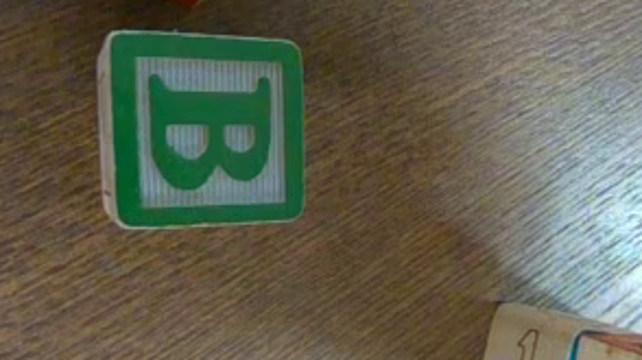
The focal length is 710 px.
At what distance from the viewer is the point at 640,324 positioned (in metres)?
0.187

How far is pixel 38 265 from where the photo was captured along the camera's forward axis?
13.9 centimetres

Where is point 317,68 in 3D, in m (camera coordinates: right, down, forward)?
(0.000, -0.023, 0.155)

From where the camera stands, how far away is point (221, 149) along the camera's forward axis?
118mm

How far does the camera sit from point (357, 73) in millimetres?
158

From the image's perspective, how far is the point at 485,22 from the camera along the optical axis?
16.8 centimetres

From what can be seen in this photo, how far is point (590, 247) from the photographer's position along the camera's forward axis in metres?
0.180

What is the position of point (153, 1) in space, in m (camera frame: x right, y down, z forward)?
(-0.031, -0.034, 0.145)

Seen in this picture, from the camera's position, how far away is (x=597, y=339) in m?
0.137

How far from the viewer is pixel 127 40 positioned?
0.114m

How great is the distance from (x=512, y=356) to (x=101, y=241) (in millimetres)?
93

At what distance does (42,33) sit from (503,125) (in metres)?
0.100

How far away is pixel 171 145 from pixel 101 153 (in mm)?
28

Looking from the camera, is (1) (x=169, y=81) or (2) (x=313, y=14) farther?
(2) (x=313, y=14)

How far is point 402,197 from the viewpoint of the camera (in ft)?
0.533

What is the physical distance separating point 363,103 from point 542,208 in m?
0.055

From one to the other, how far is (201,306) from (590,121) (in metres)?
0.107

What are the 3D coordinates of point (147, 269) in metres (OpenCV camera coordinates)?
(-0.034, 0.018, 0.145)

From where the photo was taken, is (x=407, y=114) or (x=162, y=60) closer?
(x=162, y=60)

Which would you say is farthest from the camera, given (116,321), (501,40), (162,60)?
(501,40)

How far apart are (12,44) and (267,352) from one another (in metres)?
0.076

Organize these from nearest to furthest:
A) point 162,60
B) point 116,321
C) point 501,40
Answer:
point 162,60, point 116,321, point 501,40
